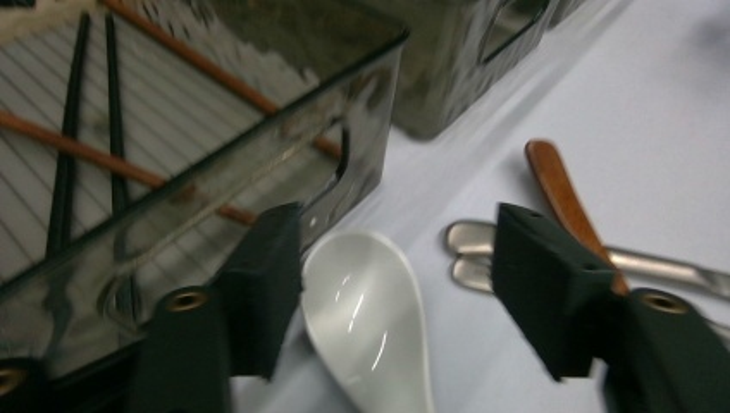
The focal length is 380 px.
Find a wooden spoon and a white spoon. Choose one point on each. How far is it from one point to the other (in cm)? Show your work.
Wooden spoon: at (565, 195), depth ≈ 17.0 cm
White spoon: at (369, 324), depth ≈ 13.6 cm
Difference in the image plane ≈ 10.2 cm
Depth difference = 17.0 - 13.6 = 3.4 cm
Total distance = sqrt(difference in the image plane^2 + depth difference^2) = sqrt(10.2^2 + 3.4^2) = 10.8 cm
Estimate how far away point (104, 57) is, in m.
0.23
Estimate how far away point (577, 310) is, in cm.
6.8
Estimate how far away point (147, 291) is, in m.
0.14
